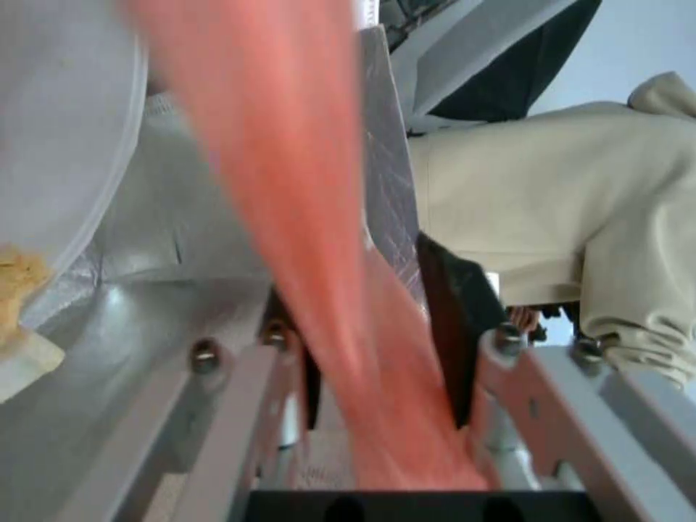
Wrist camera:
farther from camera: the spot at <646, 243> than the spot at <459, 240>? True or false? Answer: False.
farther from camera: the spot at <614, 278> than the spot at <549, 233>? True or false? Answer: False.
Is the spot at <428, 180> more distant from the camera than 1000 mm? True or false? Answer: False.
